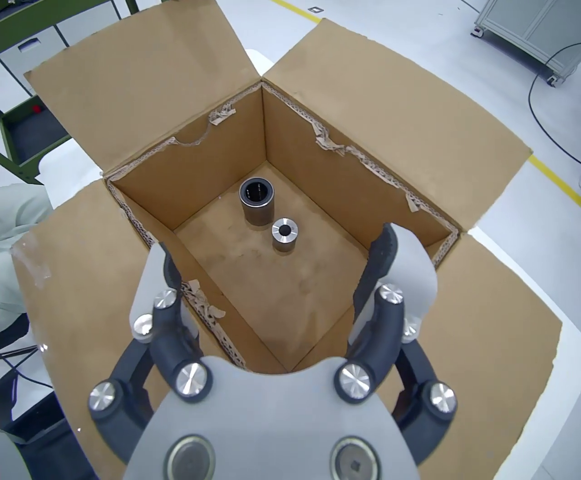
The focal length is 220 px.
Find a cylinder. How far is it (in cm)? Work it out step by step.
Position in the image: (257, 192)
Edges: (256, 177), (256, 226)
Size in pixels = 226 - 177 = 49 px
True size ≈ 7.8 cm
Depth = focal length * true size / size in pixels = 220 * 7.8 / 49 = 35.0 cm
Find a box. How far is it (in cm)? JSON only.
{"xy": [360, 140], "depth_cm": 23.3}
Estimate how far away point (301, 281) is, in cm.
33.1
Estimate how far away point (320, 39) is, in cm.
26.9
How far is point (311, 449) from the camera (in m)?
0.045
